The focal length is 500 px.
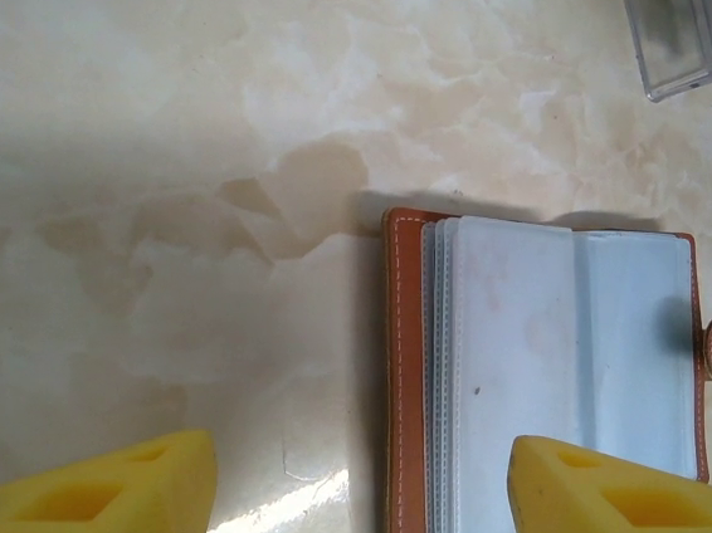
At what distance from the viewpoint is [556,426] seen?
0.151m

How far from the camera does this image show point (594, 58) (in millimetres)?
195

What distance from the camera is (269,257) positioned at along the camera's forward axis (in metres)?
0.116

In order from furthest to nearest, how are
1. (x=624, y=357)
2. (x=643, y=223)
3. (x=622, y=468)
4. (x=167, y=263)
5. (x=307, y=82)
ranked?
(x=643, y=223) > (x=624, y=357) > (x=307, y=82) > (x=167, y=263) > (x=622, y=468)

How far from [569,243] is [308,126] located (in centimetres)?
9.1

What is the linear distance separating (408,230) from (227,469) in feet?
0.232

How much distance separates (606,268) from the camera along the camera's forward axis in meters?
0.169

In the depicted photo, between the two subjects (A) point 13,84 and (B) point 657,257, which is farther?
(B) point 657,257

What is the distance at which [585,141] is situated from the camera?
18.8 cm

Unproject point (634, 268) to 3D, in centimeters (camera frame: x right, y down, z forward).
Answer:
(10.1, 0.1, 17.7)

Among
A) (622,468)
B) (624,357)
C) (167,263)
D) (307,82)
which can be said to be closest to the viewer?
(622,468)

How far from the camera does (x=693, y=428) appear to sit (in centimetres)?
19.5

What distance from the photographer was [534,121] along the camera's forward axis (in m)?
0.172

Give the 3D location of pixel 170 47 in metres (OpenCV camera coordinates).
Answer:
(-0.040, -0.047, 0.106)

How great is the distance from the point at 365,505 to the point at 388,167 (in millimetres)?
90

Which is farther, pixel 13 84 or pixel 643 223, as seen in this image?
pixel 643 223

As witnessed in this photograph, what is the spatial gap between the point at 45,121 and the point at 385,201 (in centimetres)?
7.9

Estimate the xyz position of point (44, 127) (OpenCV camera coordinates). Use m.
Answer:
(-0.059, -0.026, 0.093)

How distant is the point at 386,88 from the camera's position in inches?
5.42

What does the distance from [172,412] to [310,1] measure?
10.4cm

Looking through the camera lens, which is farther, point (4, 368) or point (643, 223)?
point (643, 223)

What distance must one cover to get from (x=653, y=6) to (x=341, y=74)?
0.523 feet

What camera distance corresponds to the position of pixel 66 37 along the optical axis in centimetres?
9.6
